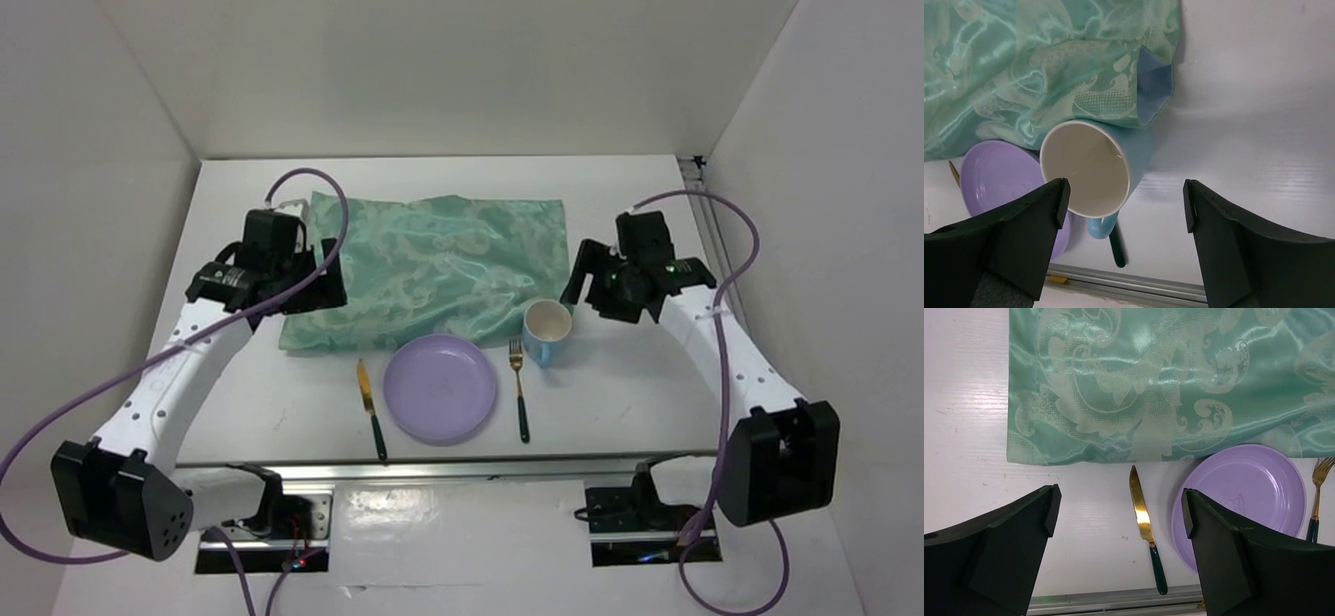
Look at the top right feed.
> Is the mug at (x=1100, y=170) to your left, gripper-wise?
Yes.
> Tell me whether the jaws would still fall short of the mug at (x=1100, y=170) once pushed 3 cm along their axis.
Yes.
